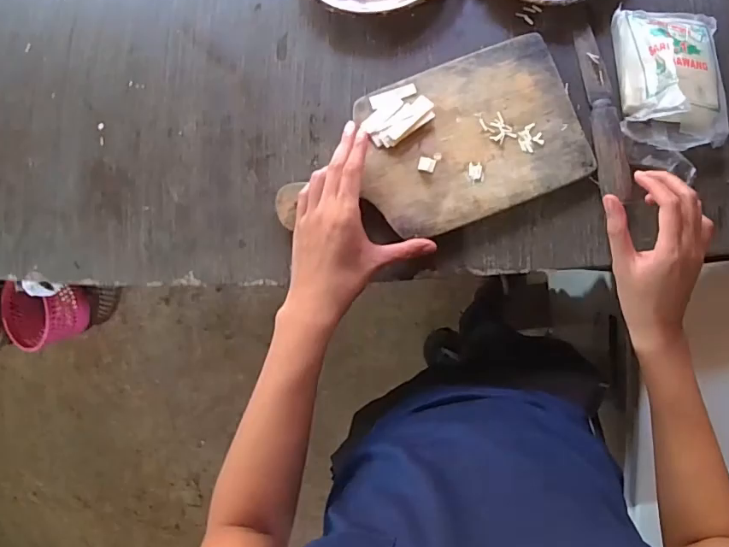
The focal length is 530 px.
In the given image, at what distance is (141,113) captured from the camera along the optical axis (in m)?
0.601

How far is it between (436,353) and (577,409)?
3.054 ft

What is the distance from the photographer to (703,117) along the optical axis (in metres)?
0.432

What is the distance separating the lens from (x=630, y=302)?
0.434 metres

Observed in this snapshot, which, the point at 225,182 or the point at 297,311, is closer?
the point at 297,311

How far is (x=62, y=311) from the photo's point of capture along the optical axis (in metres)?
1.646

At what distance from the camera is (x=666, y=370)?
414mm

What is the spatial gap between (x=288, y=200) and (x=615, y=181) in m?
0.332

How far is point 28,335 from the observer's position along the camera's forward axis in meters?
1.581

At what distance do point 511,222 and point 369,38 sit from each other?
25.2cm

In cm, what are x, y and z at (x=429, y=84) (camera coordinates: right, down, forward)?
(6.5, -19.3, 51.0)

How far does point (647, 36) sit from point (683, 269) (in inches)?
9.19

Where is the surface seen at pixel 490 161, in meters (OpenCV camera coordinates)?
(0.125, -0.110, 0.501)

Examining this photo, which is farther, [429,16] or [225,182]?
[225,182]

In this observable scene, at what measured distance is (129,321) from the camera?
171.5 cm

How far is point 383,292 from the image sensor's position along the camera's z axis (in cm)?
150.9

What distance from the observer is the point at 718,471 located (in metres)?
0.373

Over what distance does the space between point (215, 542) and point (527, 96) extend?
0.514m

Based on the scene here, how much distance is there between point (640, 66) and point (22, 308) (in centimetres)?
191.9

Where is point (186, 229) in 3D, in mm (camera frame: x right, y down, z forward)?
(-208, -46, 586)

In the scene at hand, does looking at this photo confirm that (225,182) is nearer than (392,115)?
No
